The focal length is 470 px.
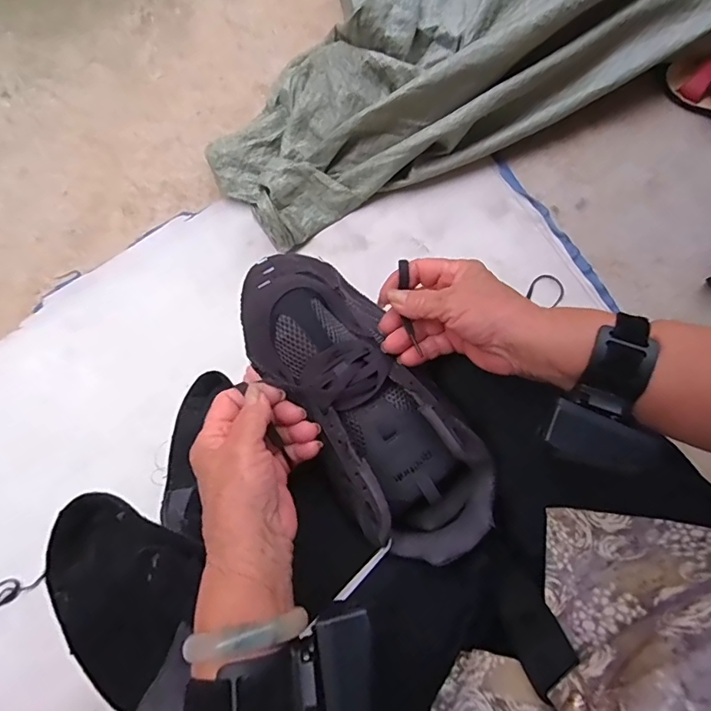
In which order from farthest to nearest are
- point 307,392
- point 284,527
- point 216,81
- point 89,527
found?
point 216,81, point 89,527, point 307,392, point 284,527

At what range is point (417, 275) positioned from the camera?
0.352 meters

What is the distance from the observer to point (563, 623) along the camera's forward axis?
29.8 cm

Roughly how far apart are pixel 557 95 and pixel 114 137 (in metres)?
0.856

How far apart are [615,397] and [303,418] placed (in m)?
0.212

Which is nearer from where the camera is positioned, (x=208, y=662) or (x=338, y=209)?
(x=208, y=662)

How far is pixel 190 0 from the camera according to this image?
3.295 feet

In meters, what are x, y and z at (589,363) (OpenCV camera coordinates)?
(0.145, 0.005, 0.281)

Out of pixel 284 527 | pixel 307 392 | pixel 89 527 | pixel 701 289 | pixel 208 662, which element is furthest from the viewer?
pixel 701 289

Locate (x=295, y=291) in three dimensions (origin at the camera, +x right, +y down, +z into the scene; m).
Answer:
(-0.044, -0.049, 0.359)

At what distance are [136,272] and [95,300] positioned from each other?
8.5 cm

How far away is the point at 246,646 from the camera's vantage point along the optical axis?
0.261m

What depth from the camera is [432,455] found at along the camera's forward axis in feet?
1.181

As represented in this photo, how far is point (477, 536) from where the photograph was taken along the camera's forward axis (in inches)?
14.25

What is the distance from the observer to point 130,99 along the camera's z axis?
38.13 inches

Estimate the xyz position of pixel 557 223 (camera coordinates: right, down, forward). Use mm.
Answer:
(372, -245, 826)

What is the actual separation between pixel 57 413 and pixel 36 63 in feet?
2.428

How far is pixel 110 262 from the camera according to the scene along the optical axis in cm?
91.1

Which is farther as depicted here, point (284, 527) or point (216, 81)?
point (216, 81)

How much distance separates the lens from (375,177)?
2.732 feet

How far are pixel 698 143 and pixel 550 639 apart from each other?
37.75 inches

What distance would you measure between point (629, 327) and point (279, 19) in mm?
1028

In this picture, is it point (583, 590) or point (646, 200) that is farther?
point (646, 200)
